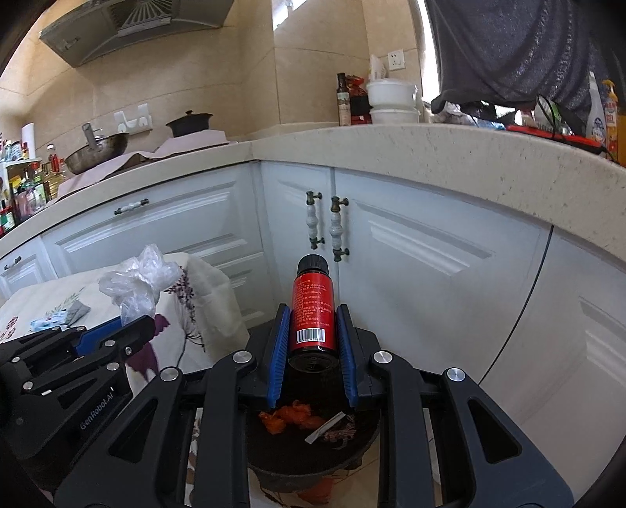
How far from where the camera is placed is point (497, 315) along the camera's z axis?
199mm

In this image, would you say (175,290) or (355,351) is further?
(175,290)

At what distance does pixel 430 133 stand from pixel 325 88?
78.0 centimetres

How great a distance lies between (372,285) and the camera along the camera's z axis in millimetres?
397

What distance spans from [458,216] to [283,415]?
17.87 inches

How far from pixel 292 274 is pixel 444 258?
537 millimetres

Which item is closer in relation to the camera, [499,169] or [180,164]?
[499,169]

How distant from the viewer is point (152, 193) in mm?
568

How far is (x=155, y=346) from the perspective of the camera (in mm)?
206

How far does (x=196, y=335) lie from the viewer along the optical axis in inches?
13.60

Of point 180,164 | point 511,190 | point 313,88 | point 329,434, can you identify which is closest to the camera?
point 511,190

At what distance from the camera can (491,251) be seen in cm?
19.4

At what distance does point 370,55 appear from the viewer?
2.555 ft

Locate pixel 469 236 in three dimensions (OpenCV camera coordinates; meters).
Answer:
(0.162, -0.016, 0.214)

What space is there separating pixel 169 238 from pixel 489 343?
0.794 m

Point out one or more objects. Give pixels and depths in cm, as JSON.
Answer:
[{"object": "red bottle", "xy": [313, 313], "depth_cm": 11.1}]

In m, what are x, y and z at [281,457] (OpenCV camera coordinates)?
(-0.058, 0.367, 0.312)

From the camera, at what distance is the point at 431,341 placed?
0.300 m
